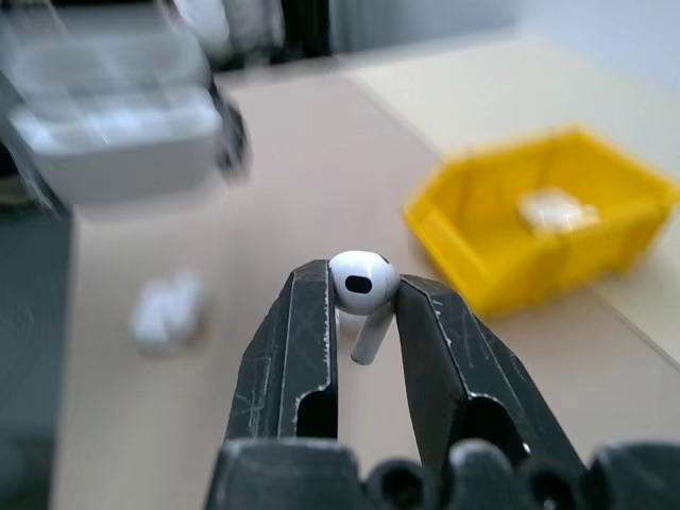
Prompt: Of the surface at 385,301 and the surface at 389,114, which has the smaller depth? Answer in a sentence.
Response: I'd say the surface at 385,301.

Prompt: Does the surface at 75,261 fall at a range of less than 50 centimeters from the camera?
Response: Yes

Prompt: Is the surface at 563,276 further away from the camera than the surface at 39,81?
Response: Yes

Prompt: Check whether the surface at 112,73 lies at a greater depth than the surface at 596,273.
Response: No

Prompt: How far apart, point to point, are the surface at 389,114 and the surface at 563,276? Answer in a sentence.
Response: It comes to 34.3 centimeters.

